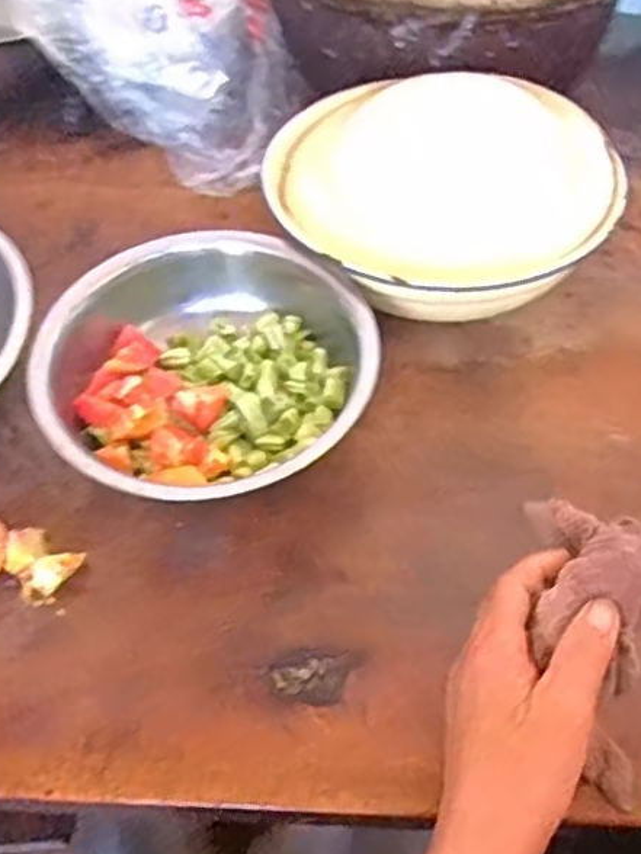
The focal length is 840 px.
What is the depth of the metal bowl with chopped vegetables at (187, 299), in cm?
53.2
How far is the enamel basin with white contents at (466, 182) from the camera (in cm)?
62.6
